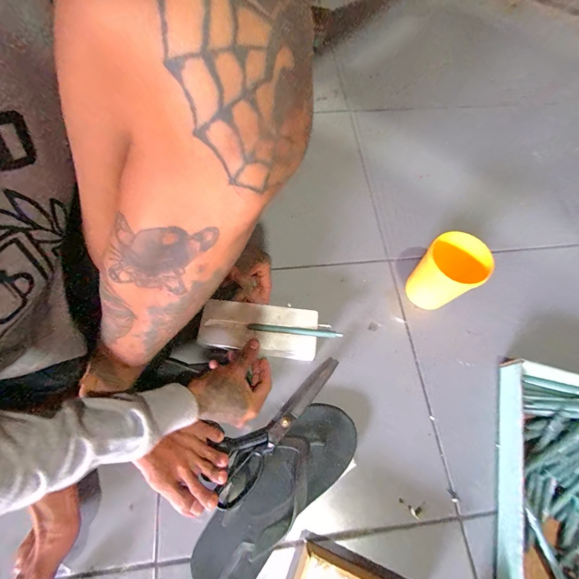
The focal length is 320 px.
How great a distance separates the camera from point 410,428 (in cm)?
47.5

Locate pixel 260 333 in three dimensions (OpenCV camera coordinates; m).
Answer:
(-0.044, 0.066, 0.480)

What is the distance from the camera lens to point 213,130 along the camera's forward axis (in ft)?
0.444

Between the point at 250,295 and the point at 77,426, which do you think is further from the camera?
the point at 250,295

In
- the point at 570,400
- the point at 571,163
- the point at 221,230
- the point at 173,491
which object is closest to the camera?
the point at 221,230

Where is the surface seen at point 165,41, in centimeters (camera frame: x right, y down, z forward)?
(-4.5, -9.0, 11.5)

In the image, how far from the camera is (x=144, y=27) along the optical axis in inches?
4.56

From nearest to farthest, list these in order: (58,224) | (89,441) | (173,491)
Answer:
(58,224) < (89,441) < (173,491)

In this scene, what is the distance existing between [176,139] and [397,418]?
1.573ft

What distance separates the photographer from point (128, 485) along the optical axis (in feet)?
1.426

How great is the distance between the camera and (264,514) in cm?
41.0

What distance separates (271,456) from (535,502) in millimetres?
351

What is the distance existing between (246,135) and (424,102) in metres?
1.011

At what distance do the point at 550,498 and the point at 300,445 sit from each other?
337 millimetres

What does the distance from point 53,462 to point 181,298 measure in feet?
0.611

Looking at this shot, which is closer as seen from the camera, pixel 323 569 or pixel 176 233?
pixel 176 233

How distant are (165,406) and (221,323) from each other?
0.519ft

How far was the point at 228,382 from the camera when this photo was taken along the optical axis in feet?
1.400

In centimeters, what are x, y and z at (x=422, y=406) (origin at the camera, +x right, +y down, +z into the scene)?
(20.5, 18.1, 49.1)

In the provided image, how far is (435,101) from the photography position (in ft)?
3.034

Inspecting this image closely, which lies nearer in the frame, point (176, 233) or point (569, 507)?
point (176, 233)

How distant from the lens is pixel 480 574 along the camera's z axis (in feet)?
1.332

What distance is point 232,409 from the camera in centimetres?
40.3
